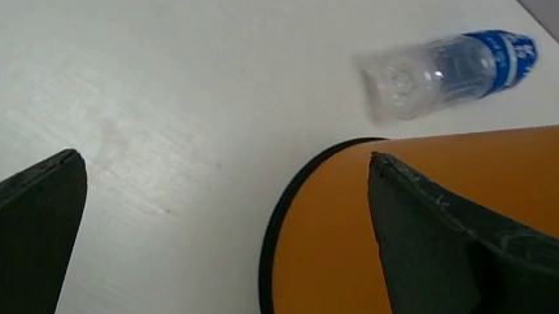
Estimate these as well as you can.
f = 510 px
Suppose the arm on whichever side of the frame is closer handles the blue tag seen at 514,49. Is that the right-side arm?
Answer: yes
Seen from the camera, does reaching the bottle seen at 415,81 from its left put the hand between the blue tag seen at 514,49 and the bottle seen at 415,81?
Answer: no
